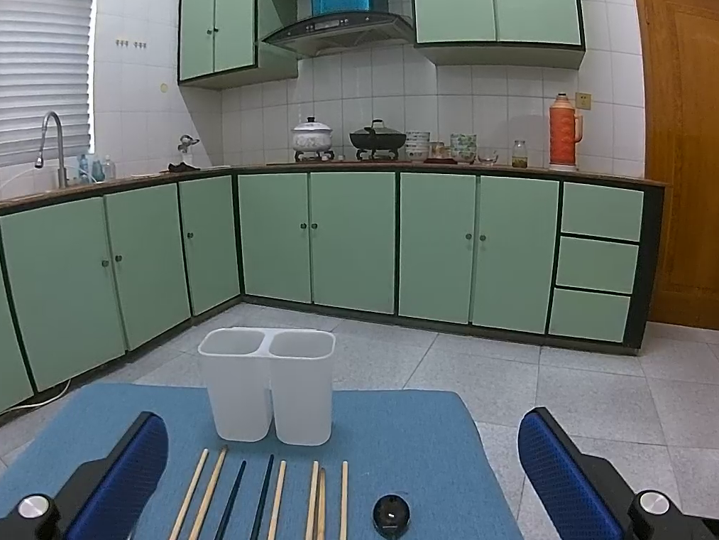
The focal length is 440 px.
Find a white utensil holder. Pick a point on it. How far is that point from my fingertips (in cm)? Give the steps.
Where the fingertips would meet: pixel (347, 408), depth ≈ 12.9 cm
White utensil holder: pixel (262, 373), depth ≈ 46.3 cm
Forward = object depth - fingertip depth = 46.3 - 12.9 = 33.4 cm
Right of the fingertips ≈ -9.0 cm
Down from the fingertips ≈ 5.6 cm
Straight-line distance = √(forward² + right² + down²) = √(33.4² + (-9.0)² + 5.6²) = 35.0 cm
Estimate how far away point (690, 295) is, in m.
1.908
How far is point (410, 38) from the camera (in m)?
2.110
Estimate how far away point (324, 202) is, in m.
2.140
